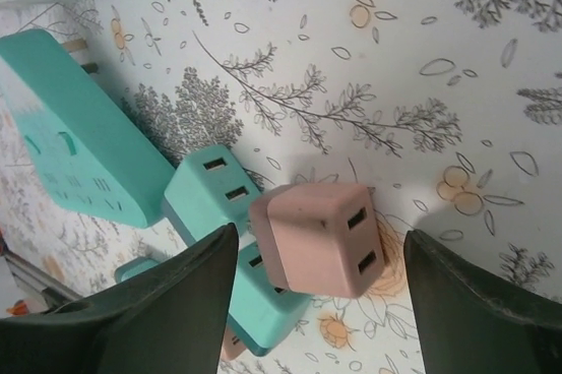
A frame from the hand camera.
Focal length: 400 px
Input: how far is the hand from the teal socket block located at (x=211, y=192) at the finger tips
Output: 0.060 meters
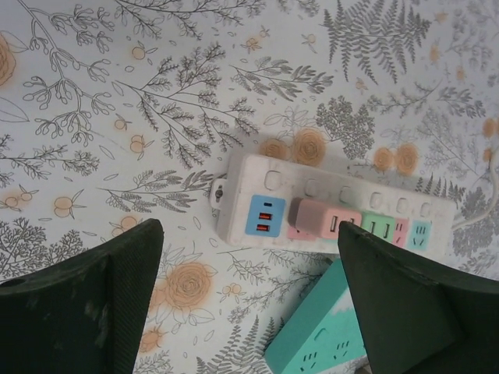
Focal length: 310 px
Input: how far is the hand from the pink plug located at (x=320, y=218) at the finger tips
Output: 0.098 meters
